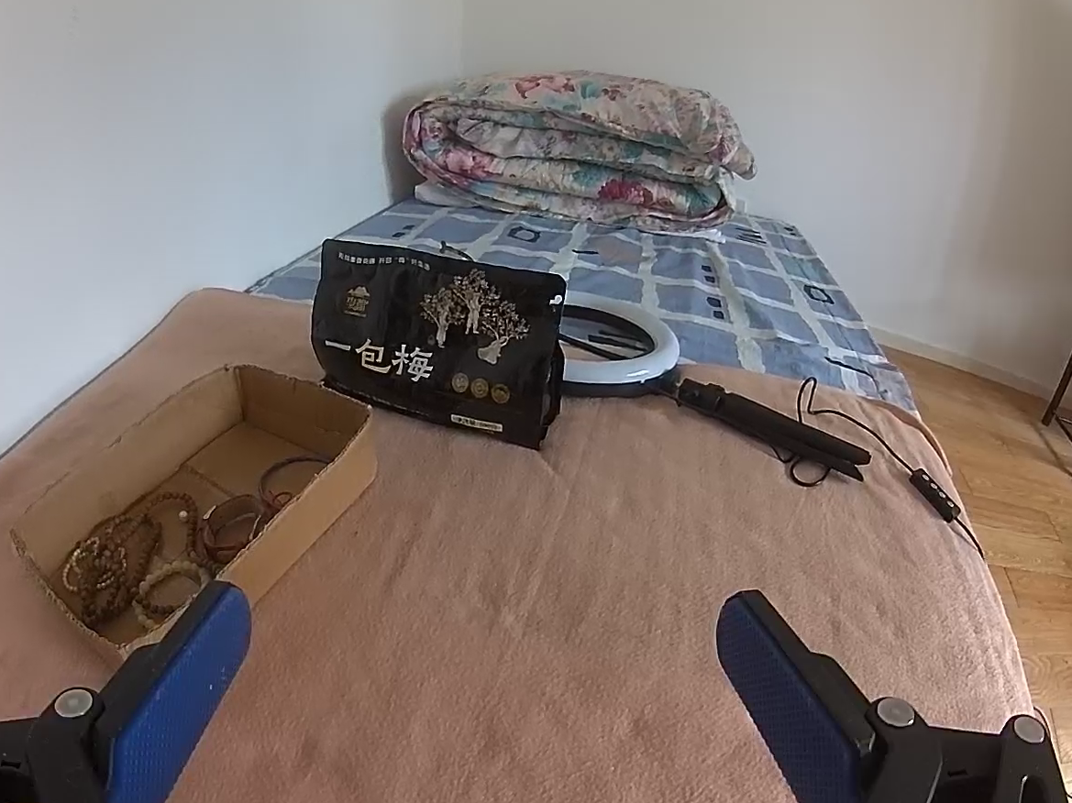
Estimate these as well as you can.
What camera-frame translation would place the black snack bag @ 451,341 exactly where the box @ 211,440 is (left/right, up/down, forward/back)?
219 millimeters to the left; 86 millimeters down; 12 millimeters back
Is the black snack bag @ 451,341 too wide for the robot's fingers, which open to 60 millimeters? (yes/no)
Yes
